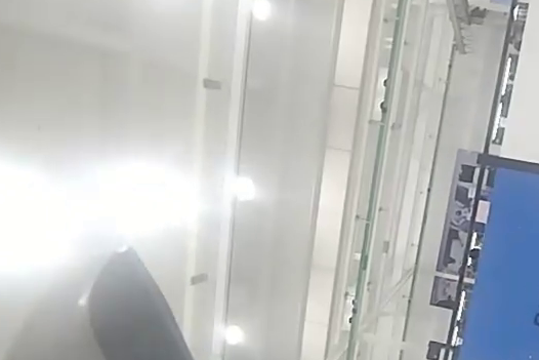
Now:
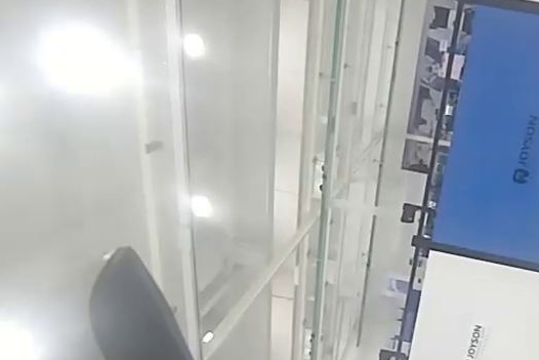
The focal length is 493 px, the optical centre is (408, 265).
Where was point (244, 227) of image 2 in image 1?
[272, 357]
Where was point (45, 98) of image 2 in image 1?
[108, 231]
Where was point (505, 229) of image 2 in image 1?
out of view
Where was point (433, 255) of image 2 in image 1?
out of view
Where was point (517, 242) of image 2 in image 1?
out of view
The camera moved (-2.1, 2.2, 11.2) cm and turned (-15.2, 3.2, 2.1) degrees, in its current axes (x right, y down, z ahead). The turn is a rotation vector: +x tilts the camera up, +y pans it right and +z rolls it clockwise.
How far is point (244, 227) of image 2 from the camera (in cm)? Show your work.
Match in image 1: (272, 357)
Lens distortion: small
Without the rotation = (272, 357) rotated by (15.2, -3.2, -2.1) degrees = (245, 231)
Shift in y = 231 - 227 = 4 px, too small to triangulate
Depth ≈ 493.1 cm
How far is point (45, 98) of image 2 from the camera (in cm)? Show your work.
Match in image 1: (108, 231)
Lens distortion: too large to triangulate
Depth ≈ 329.7 cm
